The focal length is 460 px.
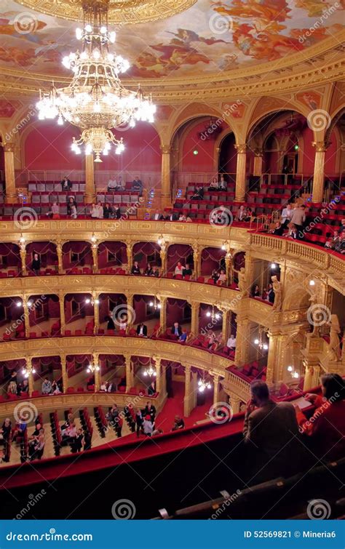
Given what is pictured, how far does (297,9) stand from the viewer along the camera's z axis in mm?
10867

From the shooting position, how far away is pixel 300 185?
20.7 meters

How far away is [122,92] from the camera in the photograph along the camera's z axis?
1000cm

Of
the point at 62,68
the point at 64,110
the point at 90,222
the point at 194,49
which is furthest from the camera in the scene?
the point at 90,222

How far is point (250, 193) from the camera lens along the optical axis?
69.9ft

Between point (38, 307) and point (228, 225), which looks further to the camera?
point (38, 307)

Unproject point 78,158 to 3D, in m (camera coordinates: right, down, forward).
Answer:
(-4.85, -6.00, 23.55)

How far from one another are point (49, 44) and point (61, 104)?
17.5 ft

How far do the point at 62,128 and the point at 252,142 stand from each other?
9491 mm

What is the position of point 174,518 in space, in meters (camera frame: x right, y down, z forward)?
(0.01, 1.72, 3.23)

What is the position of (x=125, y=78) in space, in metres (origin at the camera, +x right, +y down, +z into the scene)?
(-1.85, -7.73, 18.05)

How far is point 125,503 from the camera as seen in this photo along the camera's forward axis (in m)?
3.24

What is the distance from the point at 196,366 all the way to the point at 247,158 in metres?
11.3

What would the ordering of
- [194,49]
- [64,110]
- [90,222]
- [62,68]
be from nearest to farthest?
[64,110] → [194,49] → [62,68] → [90,222]

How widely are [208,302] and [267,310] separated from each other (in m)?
3.93

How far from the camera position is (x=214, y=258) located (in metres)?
20.7

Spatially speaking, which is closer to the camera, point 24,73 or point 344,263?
point 344,263

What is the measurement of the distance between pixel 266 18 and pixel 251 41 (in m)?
1.68

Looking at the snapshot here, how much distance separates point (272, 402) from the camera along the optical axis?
378 cm

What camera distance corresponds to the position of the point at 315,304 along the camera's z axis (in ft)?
40.8

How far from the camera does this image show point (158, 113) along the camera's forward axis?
21641 mm

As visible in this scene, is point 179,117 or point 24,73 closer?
point 24,73

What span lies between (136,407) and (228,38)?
569 inches
